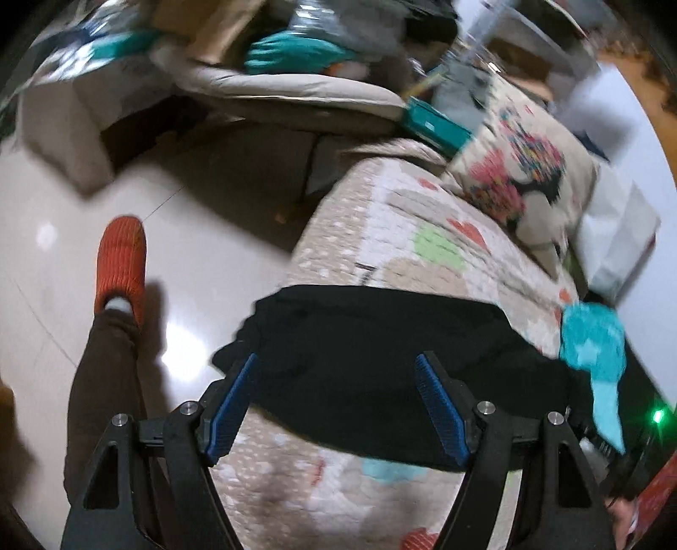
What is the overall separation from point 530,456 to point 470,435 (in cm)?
2.5

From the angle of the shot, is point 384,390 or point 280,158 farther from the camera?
point 280,158

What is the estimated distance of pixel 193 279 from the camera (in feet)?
1.834

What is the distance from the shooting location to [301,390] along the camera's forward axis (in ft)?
0.645

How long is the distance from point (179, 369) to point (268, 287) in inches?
11.51

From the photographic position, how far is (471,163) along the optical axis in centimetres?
43.6

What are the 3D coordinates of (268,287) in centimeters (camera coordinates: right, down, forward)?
(-17.1, 0.6, 62.3)

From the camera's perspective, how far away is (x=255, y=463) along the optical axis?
16.1cm

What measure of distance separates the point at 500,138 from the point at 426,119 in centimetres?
17.4

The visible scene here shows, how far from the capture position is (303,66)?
1.310ft

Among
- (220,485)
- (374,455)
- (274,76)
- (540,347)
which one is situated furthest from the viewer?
(274,76)

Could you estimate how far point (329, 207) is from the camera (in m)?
0.401

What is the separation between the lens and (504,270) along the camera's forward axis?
15.19 inches

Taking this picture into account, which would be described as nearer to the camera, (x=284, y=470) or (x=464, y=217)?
(x=284, y=470)

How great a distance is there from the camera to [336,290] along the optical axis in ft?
0.853

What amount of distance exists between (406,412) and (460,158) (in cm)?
48.7

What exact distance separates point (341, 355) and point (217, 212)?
657 millimetres

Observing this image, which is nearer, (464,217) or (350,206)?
(350,206)

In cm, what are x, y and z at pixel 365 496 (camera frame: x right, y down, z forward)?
(2.2, 17.0, 15.7)

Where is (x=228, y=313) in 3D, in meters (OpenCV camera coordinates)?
(-0.248, 0.064, 0.551)

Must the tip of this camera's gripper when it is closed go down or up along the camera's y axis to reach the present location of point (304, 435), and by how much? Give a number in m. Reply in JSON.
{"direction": "down", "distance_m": 0.084}

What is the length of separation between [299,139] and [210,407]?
4.135ft

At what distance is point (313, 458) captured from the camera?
0.170 meters

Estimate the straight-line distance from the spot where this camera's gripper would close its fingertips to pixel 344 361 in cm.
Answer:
9.0

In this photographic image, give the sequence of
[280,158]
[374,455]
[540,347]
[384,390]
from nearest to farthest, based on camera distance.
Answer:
[374,455] < [384,390] < [540,347] < [280,158]

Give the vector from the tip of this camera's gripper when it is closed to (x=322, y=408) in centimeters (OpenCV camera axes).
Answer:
(-1.2, 6.4, 6.0)

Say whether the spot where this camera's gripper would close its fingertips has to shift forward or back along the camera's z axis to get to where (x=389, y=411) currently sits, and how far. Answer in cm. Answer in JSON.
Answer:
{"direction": "forward", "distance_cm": 7.0}
